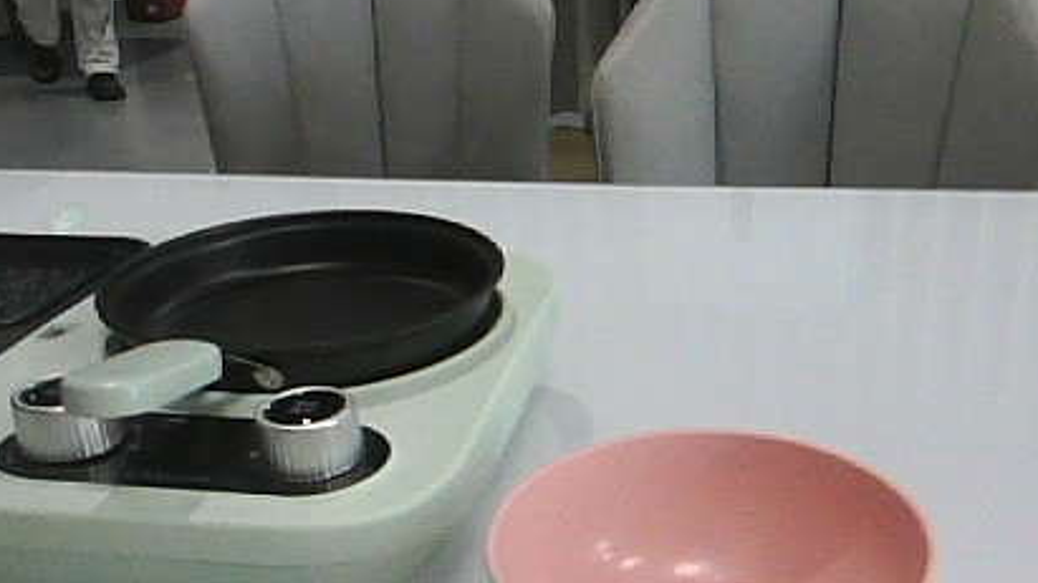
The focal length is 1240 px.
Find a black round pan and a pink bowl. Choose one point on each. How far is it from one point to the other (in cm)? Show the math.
Black round pan: at (339, 296), depth: about 55.8 cm
Pink bowl: at (630, 531), depth: about 42.0 cm
Offset in the image plane: about 15.8 cm
Depth offset = 55.8 - 42.0 = 13.8 cm
Distance = sqrt(offset in the image plane^2 + depth offset^2) = sqrt(15.8^2 + 13.8^2) = 21.0 cm
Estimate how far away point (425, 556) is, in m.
0.40
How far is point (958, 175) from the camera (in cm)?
124.0
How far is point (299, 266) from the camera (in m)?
0.58
